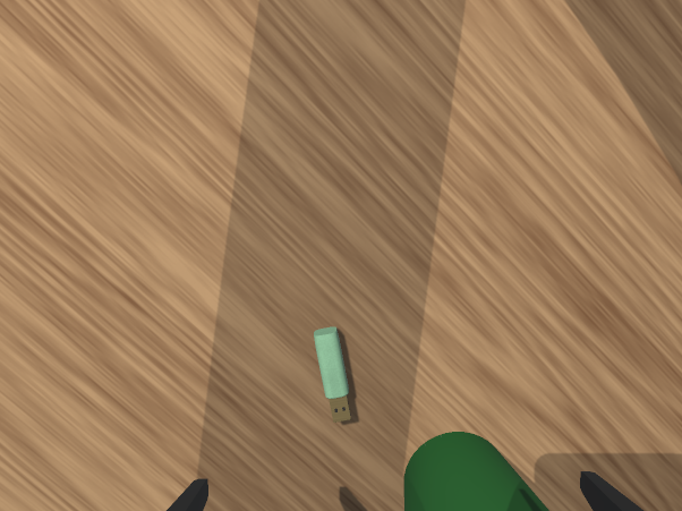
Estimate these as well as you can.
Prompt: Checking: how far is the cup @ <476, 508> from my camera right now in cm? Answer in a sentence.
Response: The camera sees the cup @ <476, 508> at a depth of 18.0 cm.

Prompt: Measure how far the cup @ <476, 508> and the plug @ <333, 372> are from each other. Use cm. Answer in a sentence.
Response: The cup @ <476, 508> and the plug @ <333, 372> sit about 8.0 cm from each other.

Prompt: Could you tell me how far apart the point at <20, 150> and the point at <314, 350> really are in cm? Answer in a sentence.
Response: The distance from the point at <20, 150> to the point at <314, 350> is 15.0 cm.

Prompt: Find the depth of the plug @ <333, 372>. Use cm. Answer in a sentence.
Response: The depth of the plug @ <333, 372> is 23.0 cm.

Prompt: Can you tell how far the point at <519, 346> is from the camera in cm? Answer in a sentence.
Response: The distance between the lens and the point at <519, 346> is 24.0 cm.

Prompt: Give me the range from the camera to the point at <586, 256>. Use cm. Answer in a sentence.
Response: From the lens, the point at <586, 256> is about 23.4 cm away.

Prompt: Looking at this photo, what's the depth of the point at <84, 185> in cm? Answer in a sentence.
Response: The z-distance from the camera to the point at <84, 185> is 22.7 cm.

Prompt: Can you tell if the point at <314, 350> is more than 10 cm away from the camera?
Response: yes

